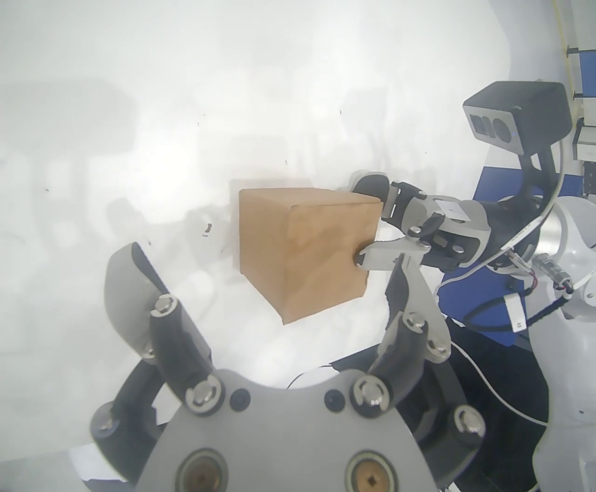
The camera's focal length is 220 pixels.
How much farther from the viewer is the spot at pixel (188, 295) than the spot at pixel (134, 460)?
=> The spot at pixel (188, 295) is farther by 13.8 centimeters.
How far apart, point to point, are the spot at pixel (528, 188) and the spot at pixel (480, 216)?
=> Around 3.8 centimeters.
how far away is the spot at pixel (180, 225) from the camera in this shot
=> Maybe 17.3 centimeters.
please estimate depth for the spot at pixel (480, 216)
=> Roughly 18.2 centimeters.
Say the depth of the spot at pixel (91, 289).
=> 15.4 centimeters, roughly.
